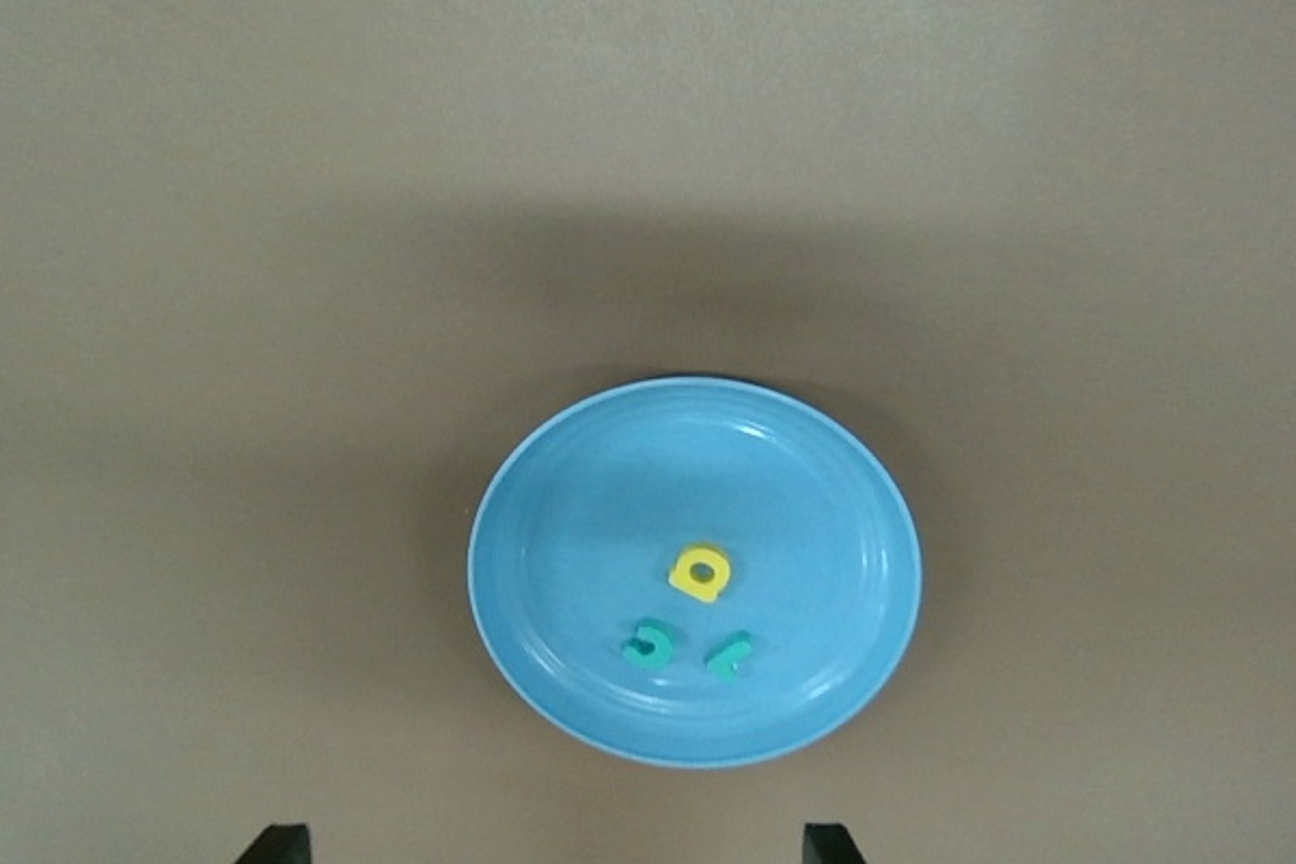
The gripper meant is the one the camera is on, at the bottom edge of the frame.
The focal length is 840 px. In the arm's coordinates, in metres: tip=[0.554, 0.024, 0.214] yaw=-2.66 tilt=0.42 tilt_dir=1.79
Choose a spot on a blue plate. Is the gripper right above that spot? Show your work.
Blue plate: at (652, 468)
Spot straight below the gripper: (645, 430)
Gap right in the picture ≈ 0.003 m
Gap up in the picture ≈ -0.018 m
Picture right, in the arm's axes = (cos(yaw), sin(yaw)) = (cos(-2.66), sin(-2.66)) = (-0.886, -0.463)
Picture up, in the arm's axes = (-sin(yaw), cos(yaw)) = (0.463, -0.886)
Move = gap right × picture right + gap up × picture up = 0.003 × (-0.886, -0.463) + (-0.018) × (0.463, -0.886) = (-0.011, 0.015) m
Goal = tip + move = (0.554, 0.024) + (-0.011, 0.015) = (0.543, 0.039) m
Distance to move = √((-0.011)² + 0.015²) = 0.019 m
Lined up (within 0.02 m)? 0.019 < 0.02, so yes
